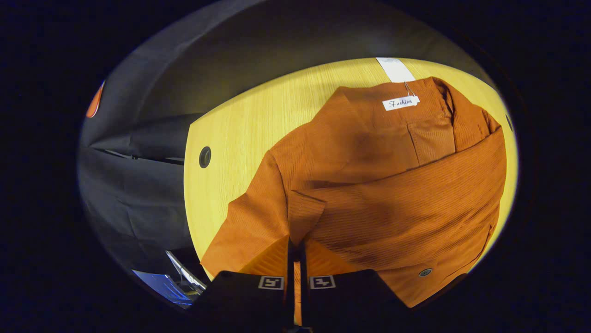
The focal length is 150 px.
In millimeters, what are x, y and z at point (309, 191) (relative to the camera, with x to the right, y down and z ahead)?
(15, 28, 165)

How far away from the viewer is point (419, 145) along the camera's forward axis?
130 millimetres

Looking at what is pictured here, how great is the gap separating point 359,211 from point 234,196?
207 millimetres

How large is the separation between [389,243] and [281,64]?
0.319 m

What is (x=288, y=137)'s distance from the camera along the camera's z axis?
197 mm

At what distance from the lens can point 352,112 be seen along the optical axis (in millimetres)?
145

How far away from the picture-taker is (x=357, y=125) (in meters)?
0.149

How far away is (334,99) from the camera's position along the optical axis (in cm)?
15.6

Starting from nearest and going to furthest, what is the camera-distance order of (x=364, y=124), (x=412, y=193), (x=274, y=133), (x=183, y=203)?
1. (x=412, y=193)
2. (x=364, y=124)
3. (x=274, y=133)
4. (x=183, y=203)

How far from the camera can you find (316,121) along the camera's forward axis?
17.2cm

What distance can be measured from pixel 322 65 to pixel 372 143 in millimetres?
189

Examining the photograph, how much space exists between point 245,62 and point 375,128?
21.3cm

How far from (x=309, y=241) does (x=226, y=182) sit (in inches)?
7.88

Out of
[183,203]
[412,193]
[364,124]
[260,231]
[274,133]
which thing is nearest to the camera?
[412,193]

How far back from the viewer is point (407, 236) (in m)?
0.113

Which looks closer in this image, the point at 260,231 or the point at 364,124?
the point at 364,124

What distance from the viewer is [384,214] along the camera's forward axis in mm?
130

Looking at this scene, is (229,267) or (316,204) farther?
(229,267)

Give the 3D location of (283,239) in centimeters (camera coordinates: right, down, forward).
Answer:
(-1.3, 7.8, 13.2)

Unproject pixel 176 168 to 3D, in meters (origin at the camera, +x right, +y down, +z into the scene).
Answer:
(-0.529, -0.010, 0.494)

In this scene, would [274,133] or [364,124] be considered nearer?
[364,124]

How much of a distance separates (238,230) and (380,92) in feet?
1.054

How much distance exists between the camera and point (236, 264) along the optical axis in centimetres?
21.9
